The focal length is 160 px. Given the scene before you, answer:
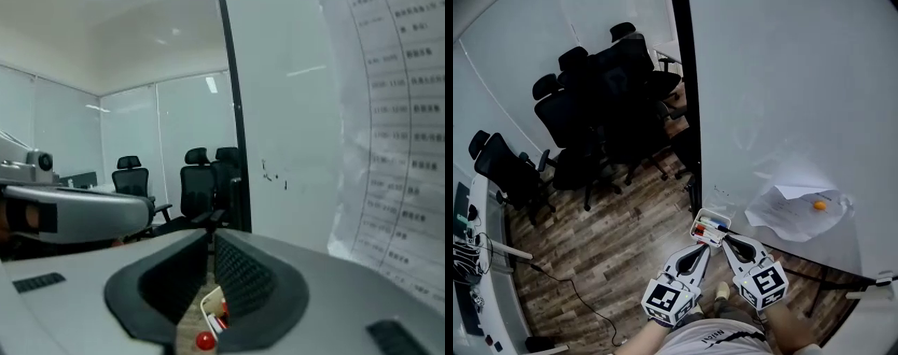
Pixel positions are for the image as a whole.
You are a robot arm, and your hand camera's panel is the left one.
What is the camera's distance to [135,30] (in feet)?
6.007

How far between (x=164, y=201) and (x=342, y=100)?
255.2 cm

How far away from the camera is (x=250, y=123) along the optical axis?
21.8cm

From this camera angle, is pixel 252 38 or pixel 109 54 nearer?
pixel 252 38

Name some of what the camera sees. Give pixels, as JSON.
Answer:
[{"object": "red marker cap", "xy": [206, 341]}, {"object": "tray", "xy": [212, 304]}]

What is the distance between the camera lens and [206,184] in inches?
67.78

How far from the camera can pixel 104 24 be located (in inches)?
65.23

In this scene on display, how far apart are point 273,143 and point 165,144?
2319mm

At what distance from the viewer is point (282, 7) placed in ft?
0.362

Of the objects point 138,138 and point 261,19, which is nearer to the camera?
point 261,19

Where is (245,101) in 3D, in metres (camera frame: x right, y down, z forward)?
(0.034, -0.108, 0.217)

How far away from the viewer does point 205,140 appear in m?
2.240

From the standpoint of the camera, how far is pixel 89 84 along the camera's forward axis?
1.871 m

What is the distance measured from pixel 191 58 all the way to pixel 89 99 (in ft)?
5.950

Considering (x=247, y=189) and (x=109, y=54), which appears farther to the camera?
(x=109, y=54)

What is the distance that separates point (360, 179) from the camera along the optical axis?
103mm

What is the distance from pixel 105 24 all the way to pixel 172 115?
225.3 cm

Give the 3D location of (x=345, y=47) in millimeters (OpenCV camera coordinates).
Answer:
(93, -90, 81)
